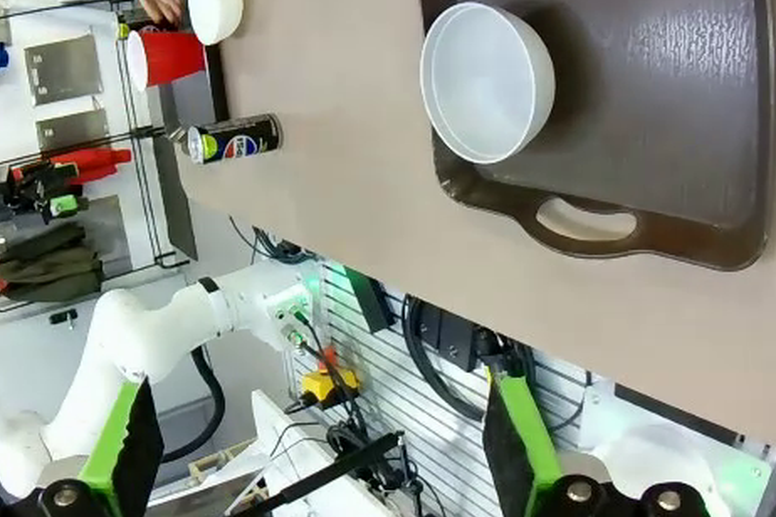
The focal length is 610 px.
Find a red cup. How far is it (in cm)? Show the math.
Pixel: (162, 59)
Edges: (128, 61), (204, 61)
Span in pixels = 204 - 128 = 76 px
Real span ~ 12.4 cm
Distance = focal length * real span / span in pixels = 610 * 12.4 / 76 = 99.5 cm
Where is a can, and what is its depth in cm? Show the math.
Pixel: (244, 136)
Edges: (189, 147), (280, 130)
Span in pixels = sqrt((280 - 189)**2 + (147 - 130)**2) = 93 px
Real span ~ 12.5 cm
Distance = focal length * real span / span in pixels = 610 * 12.5 / 93 = 82.0 cm
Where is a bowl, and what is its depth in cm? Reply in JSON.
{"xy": [486, 64], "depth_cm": 44.8}
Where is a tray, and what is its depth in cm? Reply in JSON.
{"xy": [647, 0], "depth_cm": 32.0}
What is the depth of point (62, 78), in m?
3.898
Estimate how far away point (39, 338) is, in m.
4.217
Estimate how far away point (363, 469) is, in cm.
108.5
